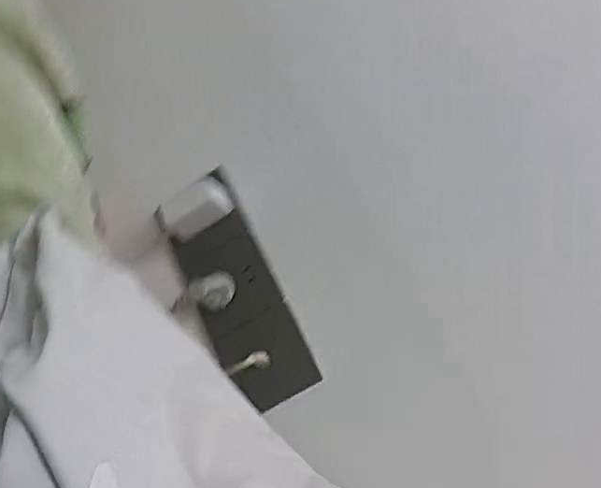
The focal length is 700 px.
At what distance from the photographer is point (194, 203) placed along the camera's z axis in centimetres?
67.3

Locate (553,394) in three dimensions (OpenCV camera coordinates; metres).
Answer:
(0.202, 0.110, 0.519)

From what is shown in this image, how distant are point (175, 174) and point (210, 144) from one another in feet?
0.158

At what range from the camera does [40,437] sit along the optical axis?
0.231 m

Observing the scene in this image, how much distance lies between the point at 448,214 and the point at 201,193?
237 mm

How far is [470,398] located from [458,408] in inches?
0.49

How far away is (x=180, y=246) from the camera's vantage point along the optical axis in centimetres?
67.0

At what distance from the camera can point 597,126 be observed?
569mm

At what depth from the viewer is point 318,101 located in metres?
0.676

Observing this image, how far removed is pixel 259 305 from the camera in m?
0.631

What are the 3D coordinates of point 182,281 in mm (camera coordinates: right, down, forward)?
(-111, 35, 656)

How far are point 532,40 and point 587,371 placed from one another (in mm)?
304

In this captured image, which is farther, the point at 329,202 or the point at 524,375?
the point at 329,202

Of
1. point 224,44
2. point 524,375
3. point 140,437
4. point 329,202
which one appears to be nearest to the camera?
point 140,437

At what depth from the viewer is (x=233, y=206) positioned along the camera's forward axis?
0.676 meters

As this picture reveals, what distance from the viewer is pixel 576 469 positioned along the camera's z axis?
0.494 meters

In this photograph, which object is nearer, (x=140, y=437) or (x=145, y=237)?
(x=140, y=437)

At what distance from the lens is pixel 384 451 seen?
1.816ft

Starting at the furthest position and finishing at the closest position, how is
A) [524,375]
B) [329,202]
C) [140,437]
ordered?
[329,202] → [524,375] → [140,437]

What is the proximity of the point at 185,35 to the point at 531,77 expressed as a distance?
380 millimetres

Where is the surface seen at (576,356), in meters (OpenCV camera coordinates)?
(0.221, 0.080, 0.522)

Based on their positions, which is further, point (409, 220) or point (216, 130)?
point (216, 130)

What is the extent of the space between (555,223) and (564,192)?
2.9cm
